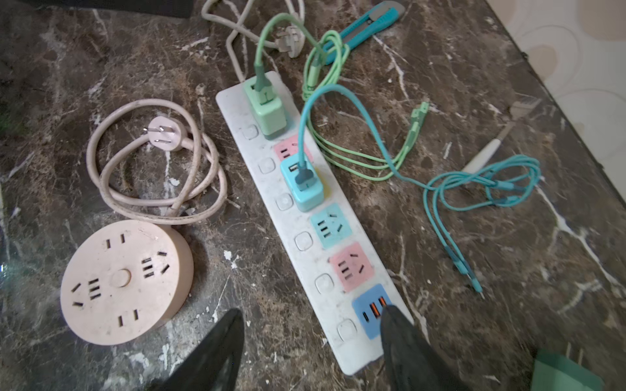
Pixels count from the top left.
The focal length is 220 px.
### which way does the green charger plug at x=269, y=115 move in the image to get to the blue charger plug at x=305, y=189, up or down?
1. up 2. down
2

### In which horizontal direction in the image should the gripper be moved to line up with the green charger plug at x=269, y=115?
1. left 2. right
1

